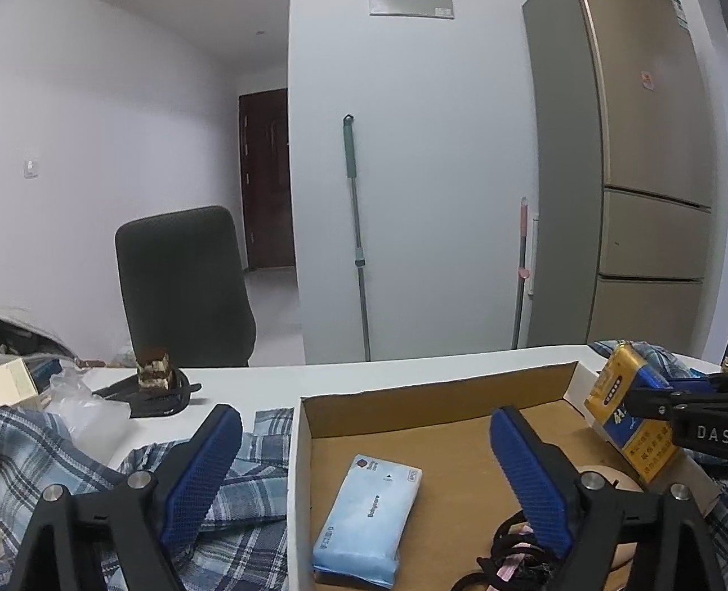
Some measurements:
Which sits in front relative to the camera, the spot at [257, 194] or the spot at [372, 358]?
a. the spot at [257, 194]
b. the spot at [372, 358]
b.
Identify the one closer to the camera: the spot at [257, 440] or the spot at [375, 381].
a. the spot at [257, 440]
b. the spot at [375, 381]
a.
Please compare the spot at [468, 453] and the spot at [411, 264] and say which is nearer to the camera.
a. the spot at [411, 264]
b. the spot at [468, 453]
b.
